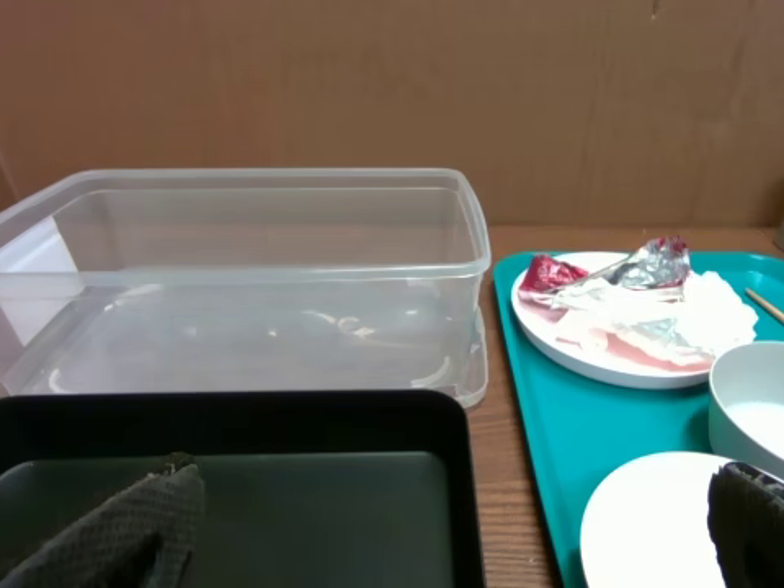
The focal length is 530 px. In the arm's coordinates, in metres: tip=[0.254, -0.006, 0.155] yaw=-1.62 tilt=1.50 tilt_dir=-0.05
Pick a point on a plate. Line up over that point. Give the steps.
Plate: at (583, 353)
Going straight down, the gripper lands: below the image
Offset right in the image ~ 0.093 m
Offset up in the image ~ 0.235 m
Image right, in the arm's axes = (cos(yaw), sin(yaw)) = (cos(-1.62), sin(-1.62)) = (-0.049, -0.999)
Image up, in the arm's axes = (-sin(yaw), cos(yaw)) = (0.999, -0.049)
Move = offset right * image right + offset up * image up = 0.093 * (-0.049, -0.999) + 0.235 * (0.999, -0.049) = (0.230, -0.104) m
New position = tip + move = (0.254, -0.006) + (0.230, -0.104) = (0.484, -0.110) m
Length of the move = sqrt(0.230**2 + (-0.104)**2) = 0.252 m
Lined up before moving (within 0.02 m)? 0.252 >= 0.02, so no
